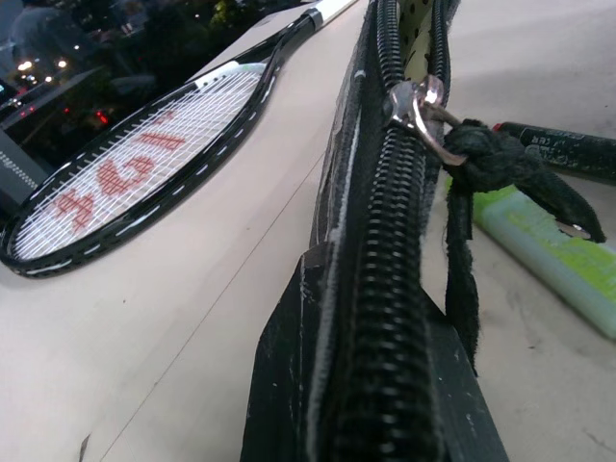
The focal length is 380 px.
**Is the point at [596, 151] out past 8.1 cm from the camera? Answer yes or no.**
yes

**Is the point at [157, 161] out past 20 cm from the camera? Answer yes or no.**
yes

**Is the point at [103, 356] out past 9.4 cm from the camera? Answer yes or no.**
yes

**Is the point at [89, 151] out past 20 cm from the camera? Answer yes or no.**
yes

